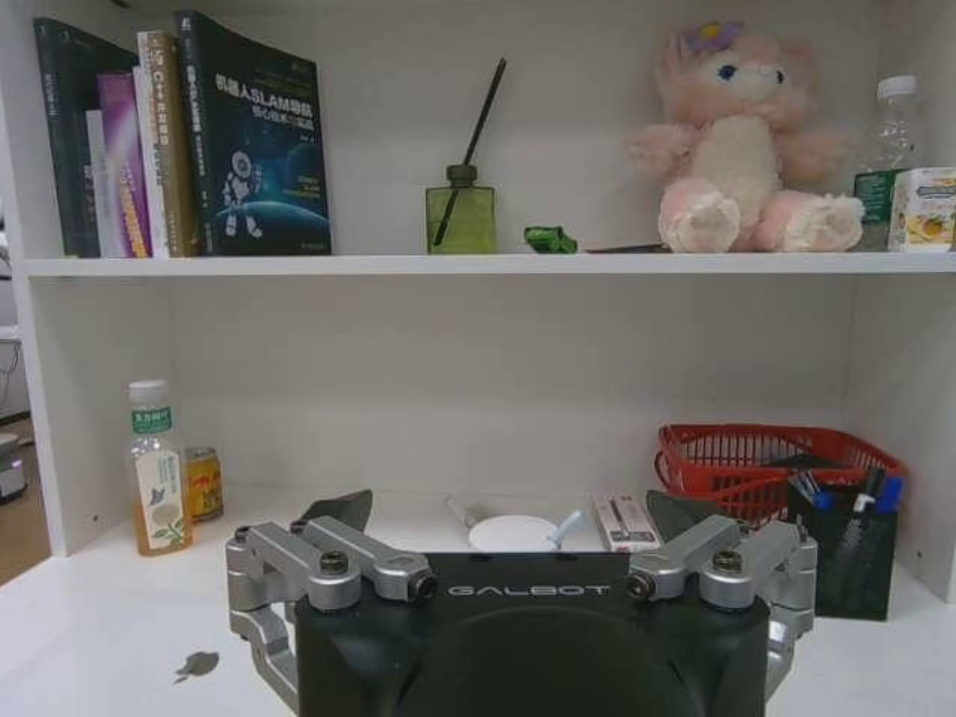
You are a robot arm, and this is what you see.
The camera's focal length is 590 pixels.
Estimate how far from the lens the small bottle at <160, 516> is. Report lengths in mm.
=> 678 mm
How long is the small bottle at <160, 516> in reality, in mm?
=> 205 mm
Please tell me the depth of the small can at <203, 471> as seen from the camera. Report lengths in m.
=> 0.761 m
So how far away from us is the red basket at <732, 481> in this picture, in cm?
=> 64.6 cm
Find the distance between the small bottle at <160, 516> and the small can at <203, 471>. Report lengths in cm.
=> 9.2 cm
